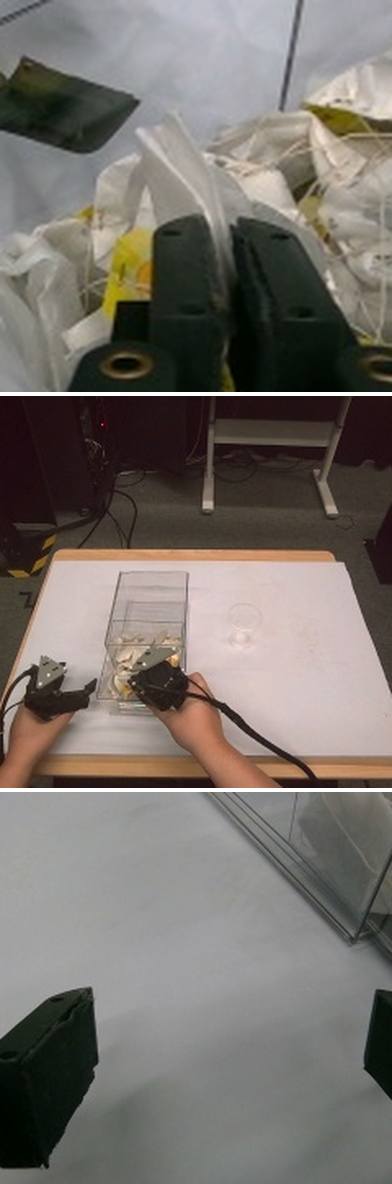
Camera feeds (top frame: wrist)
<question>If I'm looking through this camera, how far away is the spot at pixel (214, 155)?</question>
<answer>The z-distance from the camera to the spot at pixel (214, 155) is 0.146 m.</answer>
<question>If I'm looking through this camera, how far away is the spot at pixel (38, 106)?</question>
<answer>The z-distance from the camera to the spot at pixel (38, 106) is 0.168 m.</answer>
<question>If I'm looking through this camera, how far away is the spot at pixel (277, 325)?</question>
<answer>The z-distance from the camera to the spot at pixel (277, 325) is 0.077 m.</answer>
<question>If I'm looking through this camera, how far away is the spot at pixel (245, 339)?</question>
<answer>The z-distance from the camera to the spot at pixel (245, 339) is 0.085 m.</answer>
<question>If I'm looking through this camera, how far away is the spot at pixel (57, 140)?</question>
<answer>The z-distance from the camera to the spot at pixel (57, 140) is 0.183 m.</answer>
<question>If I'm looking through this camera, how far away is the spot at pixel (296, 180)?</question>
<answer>The z-distance from the camera to the spot at pixel (296, 180) is 0.148 m.</answer>
